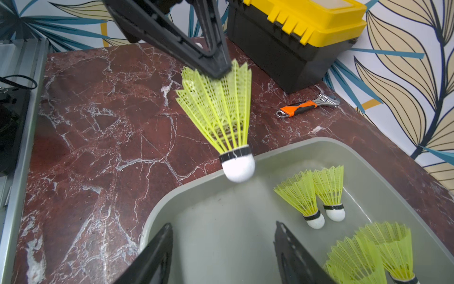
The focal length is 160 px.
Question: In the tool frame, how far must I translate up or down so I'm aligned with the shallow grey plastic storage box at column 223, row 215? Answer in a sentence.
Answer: For the arm to point straight at the shallow grey plastic storage box at column 223, row 215, its up/down shift in the gripper's own frame is 12 cm down.

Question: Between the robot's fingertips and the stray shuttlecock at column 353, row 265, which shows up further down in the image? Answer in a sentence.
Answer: In the image, the stray shuttlecock at column 353, row 265 appears further down.

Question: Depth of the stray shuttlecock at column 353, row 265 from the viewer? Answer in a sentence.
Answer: Measured from the camera, the stray shuttlecock at column 353, row 265 is 23 cm away.

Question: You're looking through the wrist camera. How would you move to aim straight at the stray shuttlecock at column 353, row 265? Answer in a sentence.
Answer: The end effector points straight at the stray shuttlecock at column 353, row 265 after shifting 19 cm to the right and 17 cm down.

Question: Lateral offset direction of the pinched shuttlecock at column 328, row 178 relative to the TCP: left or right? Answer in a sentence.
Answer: From the hand's current position, the pinched shuttlecock at column 328, row 178 is to the right.

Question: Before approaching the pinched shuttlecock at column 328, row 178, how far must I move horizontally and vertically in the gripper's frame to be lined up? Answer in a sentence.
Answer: The alignment correction needed for the pinched shuttlecock at column 328, row 178 in the gripper frame is 17 cm to the right and 8 cm down.

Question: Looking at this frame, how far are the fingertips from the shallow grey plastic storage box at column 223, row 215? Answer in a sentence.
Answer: Measured from the fingertips, the shallow grey plastic storage box is 17 cm away.

